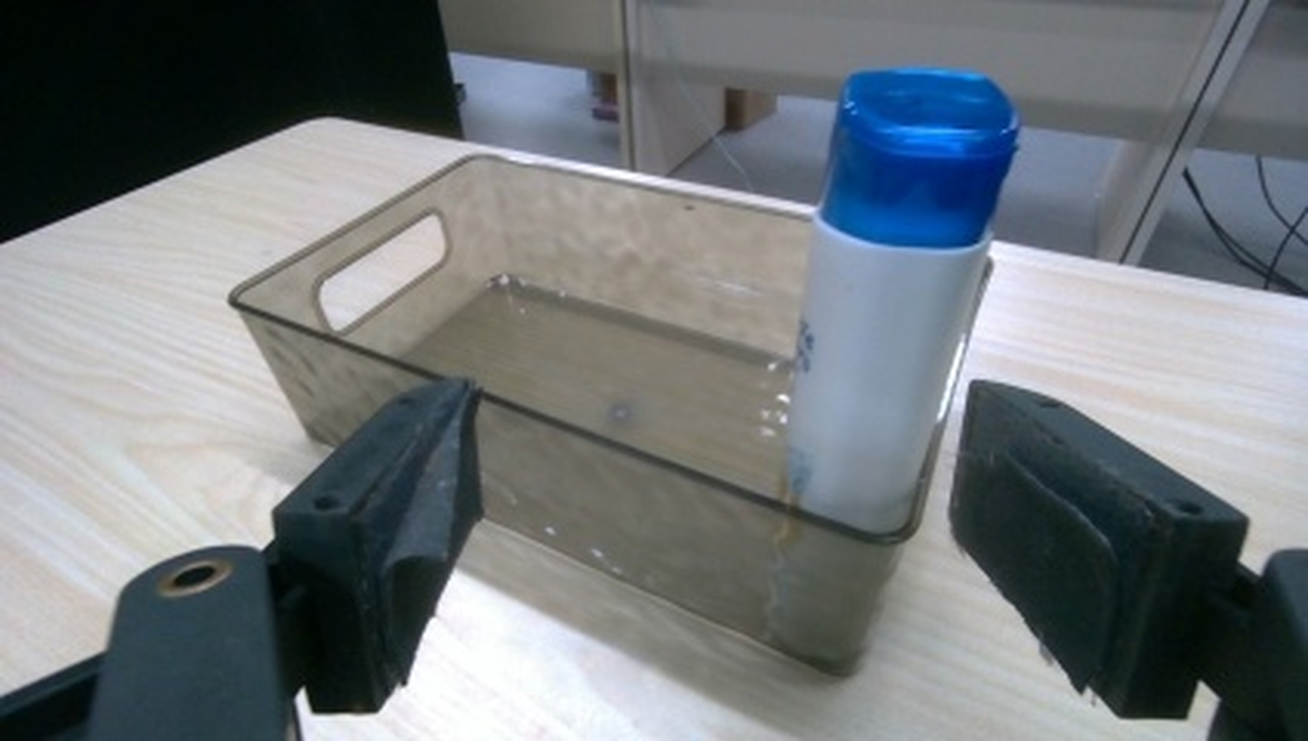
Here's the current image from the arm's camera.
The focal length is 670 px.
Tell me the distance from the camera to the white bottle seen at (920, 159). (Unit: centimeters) 11.7cm
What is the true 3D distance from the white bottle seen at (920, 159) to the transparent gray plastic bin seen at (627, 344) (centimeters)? 24.2cm
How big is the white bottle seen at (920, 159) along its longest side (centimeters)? 10.7cm
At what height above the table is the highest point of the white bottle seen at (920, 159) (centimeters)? 17.3cm
